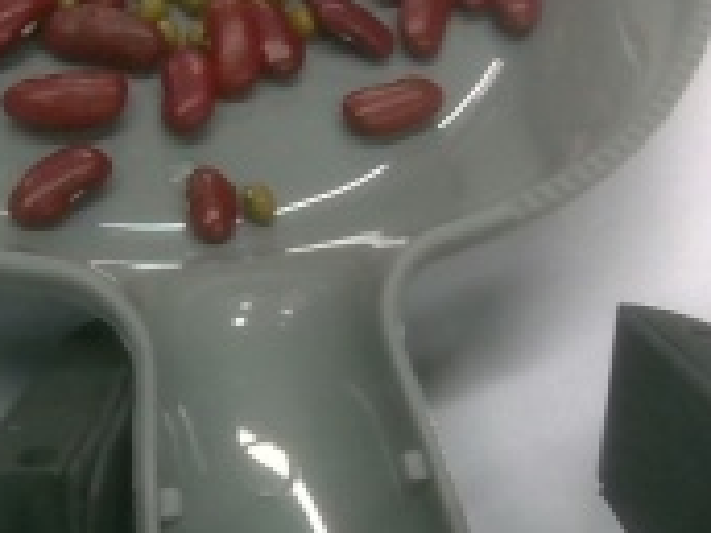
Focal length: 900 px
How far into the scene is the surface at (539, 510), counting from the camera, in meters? 0.121 meters
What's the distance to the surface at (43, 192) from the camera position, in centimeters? 10.9 centimeters
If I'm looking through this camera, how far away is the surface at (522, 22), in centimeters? 14.9 centimeters
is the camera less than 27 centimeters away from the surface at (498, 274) Yes
